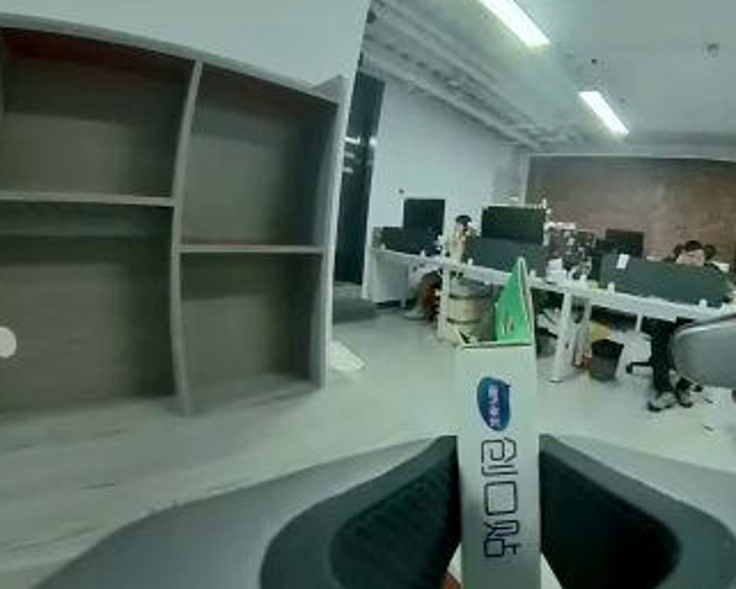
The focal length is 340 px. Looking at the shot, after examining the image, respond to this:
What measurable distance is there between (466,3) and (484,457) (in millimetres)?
3081

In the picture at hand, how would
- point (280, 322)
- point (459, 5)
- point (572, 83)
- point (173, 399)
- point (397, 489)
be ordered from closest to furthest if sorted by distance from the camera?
point (397, 489)
point (173, 399)
point (280, 322)
point (459, 5)
point (572, 83)

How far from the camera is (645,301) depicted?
5.367 feet

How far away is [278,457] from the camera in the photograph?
1.617 ft

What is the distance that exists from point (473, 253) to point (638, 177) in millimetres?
3113

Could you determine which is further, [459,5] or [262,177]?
[459,5]

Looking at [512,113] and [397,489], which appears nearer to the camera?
[397,489]

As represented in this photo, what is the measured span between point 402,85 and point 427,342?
9.558ft

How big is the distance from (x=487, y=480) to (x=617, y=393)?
263.6cm

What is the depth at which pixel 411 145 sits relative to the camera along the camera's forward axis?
3.90m

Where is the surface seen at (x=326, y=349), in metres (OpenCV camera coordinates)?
(-0.084, 0.109, 0.715)

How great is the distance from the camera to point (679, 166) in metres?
3.12

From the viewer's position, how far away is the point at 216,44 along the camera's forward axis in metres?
0.56

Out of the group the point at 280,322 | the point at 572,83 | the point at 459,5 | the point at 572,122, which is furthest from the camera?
the point at 572,122

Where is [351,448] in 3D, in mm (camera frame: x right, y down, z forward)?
(-32, 231, 518)

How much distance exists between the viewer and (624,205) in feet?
12.35

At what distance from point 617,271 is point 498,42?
2.33 meters

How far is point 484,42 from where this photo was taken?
255.3cm

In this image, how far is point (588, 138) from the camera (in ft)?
12.89

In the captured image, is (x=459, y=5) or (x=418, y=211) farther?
(x=418, y=211)

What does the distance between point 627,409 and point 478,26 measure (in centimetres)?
322.9

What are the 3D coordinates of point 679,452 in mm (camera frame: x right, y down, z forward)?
(1570, 910, 1258)

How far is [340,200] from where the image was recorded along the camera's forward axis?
3.72m
